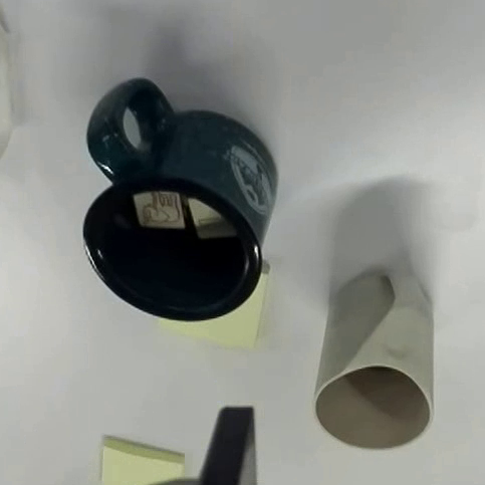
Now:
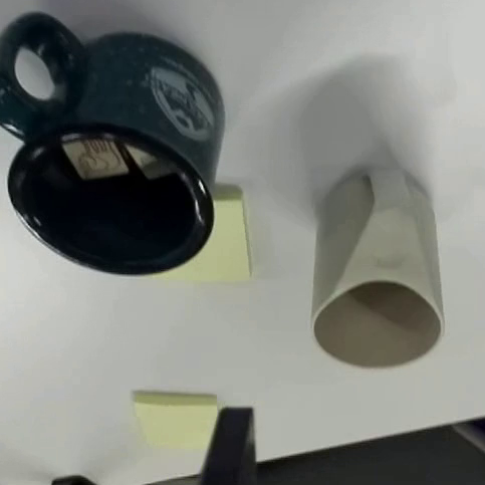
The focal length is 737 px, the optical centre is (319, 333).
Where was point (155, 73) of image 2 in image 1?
[234, 151]
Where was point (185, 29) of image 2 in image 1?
[261, 120]
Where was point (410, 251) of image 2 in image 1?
[417, 346]
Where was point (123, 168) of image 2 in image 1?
[180, 223]
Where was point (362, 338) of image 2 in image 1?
[352, 419]
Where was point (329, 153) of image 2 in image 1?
[355, 250]
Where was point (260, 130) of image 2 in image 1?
[301, 217]
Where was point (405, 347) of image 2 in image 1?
[388, 435]
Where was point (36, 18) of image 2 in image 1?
[145, 84]
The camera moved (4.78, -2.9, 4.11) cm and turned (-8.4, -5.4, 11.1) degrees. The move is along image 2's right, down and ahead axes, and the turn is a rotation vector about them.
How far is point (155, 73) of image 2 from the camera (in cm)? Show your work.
Match in image 1: (234, 151)
Lens distortion: small
Without the rotation = (234, 151) rotated by (8.4, 5.4, -11.1) degrees = (256, 48)
Parallax in x = 256 − 155 = 101 px
Pixels from centre = 256 − 319 = -63 px
Depth = (focal length × move right − pixels from centre × move ahead) / parallax = (737 × 4.78 − (-63) × 4.11) / 101 = (3522.86 − (-258.93)) / 101 = 3781.79 / 101 = 37.4 cm
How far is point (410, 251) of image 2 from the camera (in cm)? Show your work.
Match in image 1: (417, 346)
Lens distortion: small
Without the rotation = (417, 346) rotated by (8.4, 5.4, -11.1) degrees = (480, 211)
Parallax in x = 480 − 410 = 70 px
Pixels from centre = 480 − 319 = 161 px
Depth = (focal length × move right − pixels from centre × move ahead) / parallax = (737 × 4.78 − 161 × 4.11) / 70 = (3522.86 − 661.71) / 70 = 2861.15 / 70 = 40.9 cm
